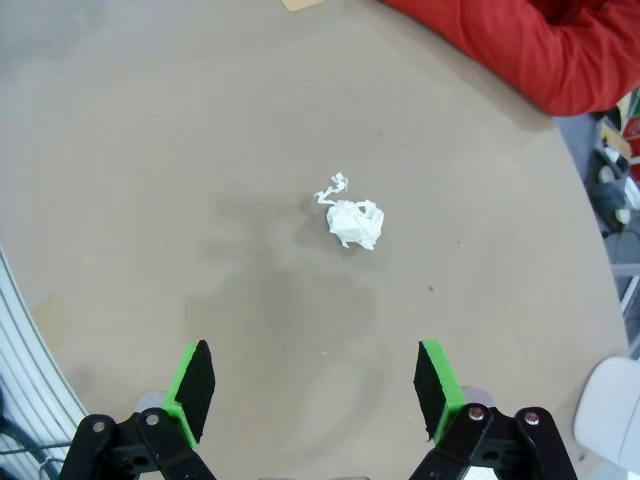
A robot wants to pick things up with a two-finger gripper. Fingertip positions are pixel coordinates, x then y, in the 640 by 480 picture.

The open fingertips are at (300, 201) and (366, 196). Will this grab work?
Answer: No

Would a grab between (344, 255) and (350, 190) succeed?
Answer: Yes

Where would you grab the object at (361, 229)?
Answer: [[342, 187], [362, 262]]

